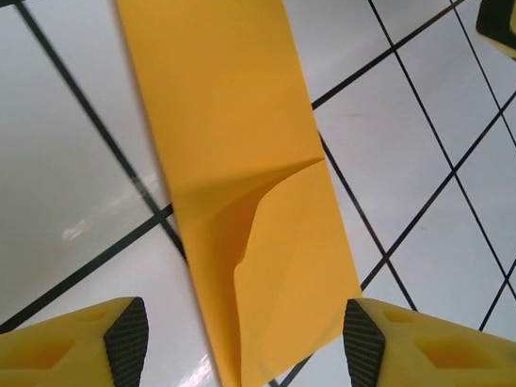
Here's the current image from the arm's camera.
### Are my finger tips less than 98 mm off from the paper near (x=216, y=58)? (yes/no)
no

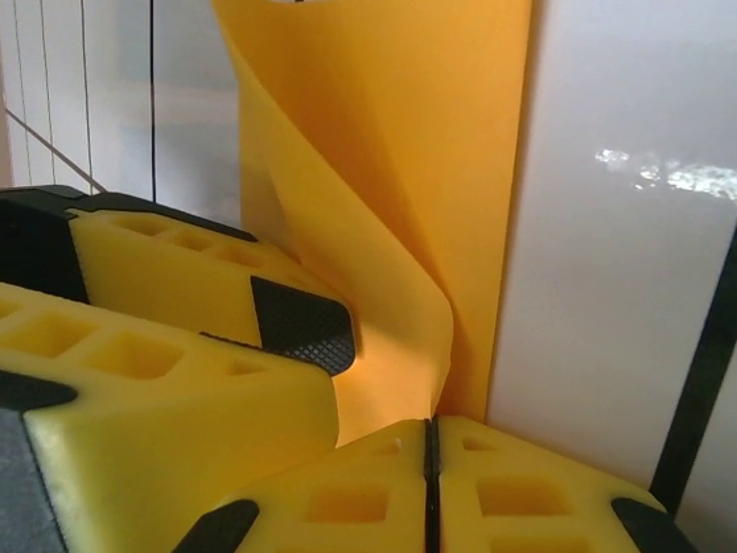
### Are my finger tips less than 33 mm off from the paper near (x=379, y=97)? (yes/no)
no

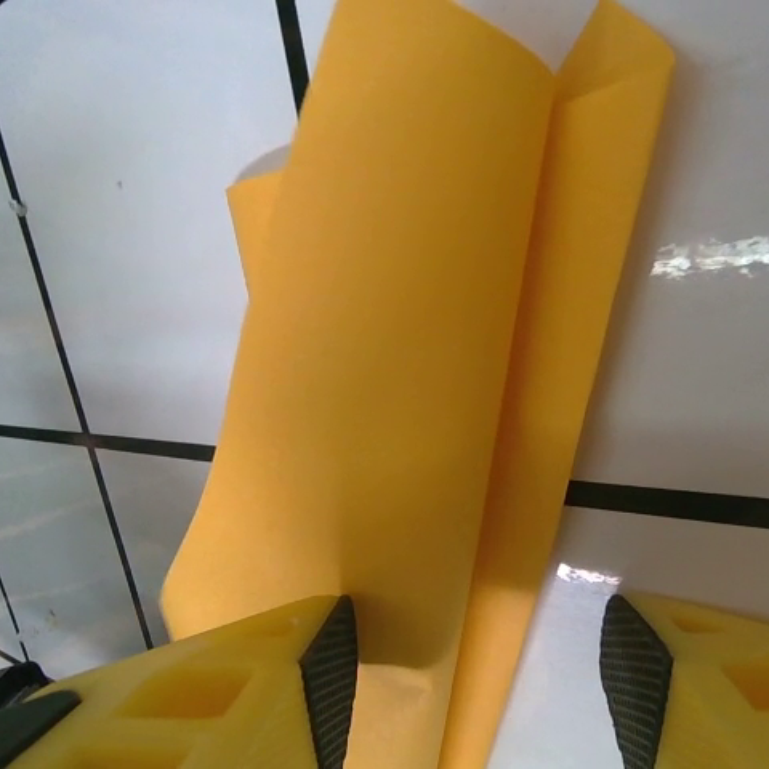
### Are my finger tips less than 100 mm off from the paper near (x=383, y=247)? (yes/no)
yes

